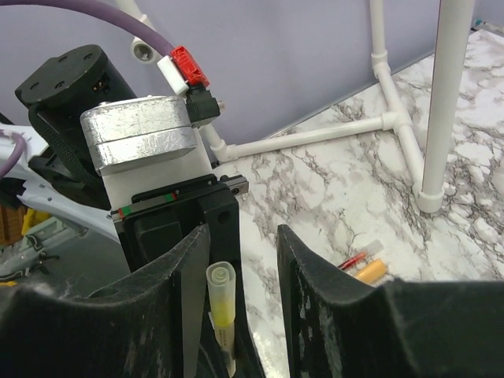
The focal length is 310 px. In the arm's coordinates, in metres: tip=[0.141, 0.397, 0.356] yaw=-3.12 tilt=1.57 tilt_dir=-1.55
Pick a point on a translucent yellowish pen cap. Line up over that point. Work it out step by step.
Translucent yellowish pen cap: at (221, 275)
Spot straight below the gripper: (333, 366)
Gap right in the image: about -0.008 m
Gap up in the image: about -0.023 m (as if seen from straight overhead; perspective puts the point's pixel above the landing spot)
Image right, in the arm's axes = (cos(yaw), sin(yaw)) = (cos(-3.12), sin(-3.12)) = (-1.000, -0.022)
Image up, in the arm's axes = (-sin(yaw), cos(yaw)) = (0.022, -1.000)
Move = gap right * image right + gap up * image up = -0.008 * (-1.000, -0.022) + (-0.023) * (0.022, -1.000) = (0.007, 0.023) m
Target = tip + move = (0.141, 0.397) + (0.007, 0.023) = (0.148, 0.420) m
Length of the move = sqrt(0.007^2 + 0.023^2) = 0.024 m
Lined up already (within 0.02 m)? 0.024 >= 0.02, so no
